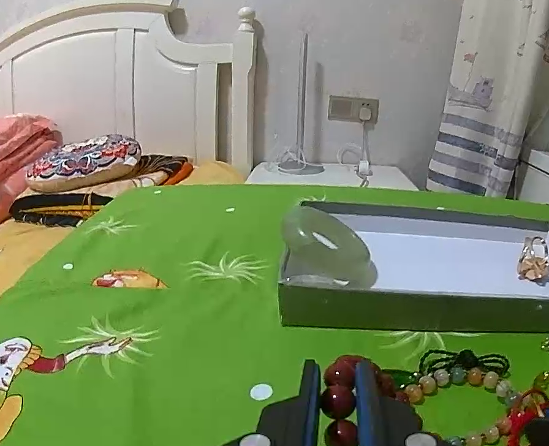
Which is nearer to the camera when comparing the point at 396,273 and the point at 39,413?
the point at 39,413

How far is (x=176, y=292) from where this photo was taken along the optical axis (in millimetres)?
287

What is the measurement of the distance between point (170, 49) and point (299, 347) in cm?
126.6

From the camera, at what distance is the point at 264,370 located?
20.7cm

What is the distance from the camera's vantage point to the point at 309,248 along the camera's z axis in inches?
10.64

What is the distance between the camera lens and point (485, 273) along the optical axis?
0.30 m

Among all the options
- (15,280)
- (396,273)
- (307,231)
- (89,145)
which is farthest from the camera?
(89,145)

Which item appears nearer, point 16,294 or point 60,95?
point 16,294

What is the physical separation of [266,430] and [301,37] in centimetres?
132.7

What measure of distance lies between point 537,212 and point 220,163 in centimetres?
101.5

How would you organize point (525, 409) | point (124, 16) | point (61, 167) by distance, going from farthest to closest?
1. point (124, 16)
2. point (61, 167)
3. point (525, 409)

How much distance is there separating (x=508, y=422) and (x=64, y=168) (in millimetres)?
1065

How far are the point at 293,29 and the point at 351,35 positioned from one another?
0.657ft

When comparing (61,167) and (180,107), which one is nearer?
(61,167)

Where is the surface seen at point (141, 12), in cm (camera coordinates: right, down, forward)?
(-50.2, -76.5, 115.5)

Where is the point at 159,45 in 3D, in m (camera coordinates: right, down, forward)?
(-0.426, -0.637, 1.205)

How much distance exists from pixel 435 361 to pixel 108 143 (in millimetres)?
1069

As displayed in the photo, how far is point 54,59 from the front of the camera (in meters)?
1.23

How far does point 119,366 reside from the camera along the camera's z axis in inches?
8.26

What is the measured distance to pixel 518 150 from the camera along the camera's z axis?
744mm

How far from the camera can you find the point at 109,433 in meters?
0.16

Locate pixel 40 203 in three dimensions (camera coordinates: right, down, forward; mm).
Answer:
(-670, -79, 928)

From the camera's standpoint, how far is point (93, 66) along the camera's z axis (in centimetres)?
123.9
